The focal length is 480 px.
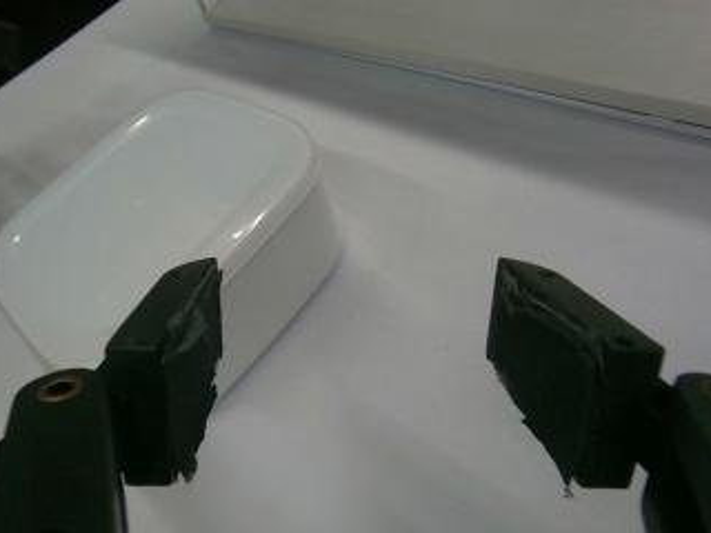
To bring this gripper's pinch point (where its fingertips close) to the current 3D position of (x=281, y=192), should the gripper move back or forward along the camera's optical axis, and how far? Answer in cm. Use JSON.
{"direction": "forward", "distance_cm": 5.3}

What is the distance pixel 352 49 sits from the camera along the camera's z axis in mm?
308

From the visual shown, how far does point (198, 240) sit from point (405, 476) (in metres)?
0.108

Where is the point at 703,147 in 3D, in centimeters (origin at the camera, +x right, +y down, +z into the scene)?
(14.6, -5.0, 21.6)

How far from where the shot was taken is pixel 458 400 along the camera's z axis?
0.588 feet

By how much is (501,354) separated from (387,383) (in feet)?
0.313

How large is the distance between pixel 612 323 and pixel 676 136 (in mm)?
189

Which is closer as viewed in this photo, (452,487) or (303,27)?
(452,487)

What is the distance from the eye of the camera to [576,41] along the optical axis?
25.2 centimetres

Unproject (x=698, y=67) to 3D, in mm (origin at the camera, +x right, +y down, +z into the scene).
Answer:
(149, -87, 223)

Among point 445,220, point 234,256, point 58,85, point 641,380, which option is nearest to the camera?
point 641,380

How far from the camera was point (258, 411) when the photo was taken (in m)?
0.194

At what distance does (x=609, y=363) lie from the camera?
7.0 centimetres

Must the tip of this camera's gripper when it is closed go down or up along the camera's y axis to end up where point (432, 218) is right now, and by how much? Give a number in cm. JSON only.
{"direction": "up", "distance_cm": 2.9}

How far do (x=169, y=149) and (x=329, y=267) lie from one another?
0.282 ft

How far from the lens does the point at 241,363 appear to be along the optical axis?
19.7 centimetres

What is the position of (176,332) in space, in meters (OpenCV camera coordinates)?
(-0.028, 0.010, 0.074)

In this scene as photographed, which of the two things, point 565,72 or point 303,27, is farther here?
point 303,27

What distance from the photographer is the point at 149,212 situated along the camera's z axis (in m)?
0.178

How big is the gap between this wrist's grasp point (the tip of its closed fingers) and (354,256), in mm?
115

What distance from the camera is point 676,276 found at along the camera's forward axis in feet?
0.617

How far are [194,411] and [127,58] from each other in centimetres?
41.2

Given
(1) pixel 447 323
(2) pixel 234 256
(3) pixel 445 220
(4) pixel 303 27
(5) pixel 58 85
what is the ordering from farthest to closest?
1. (5) pixel 58 85
2. (4) pixel 303 27
3. (3) pixel 445 220
4. (1) pixel 447 323
5. (2) pixel 234 256

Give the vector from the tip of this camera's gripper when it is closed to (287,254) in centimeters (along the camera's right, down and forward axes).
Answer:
(-2.7, -1.1, 8.2)

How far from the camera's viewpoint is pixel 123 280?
0.161m

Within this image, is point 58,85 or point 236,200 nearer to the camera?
point 236,200

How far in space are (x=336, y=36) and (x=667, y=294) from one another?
0.239 m
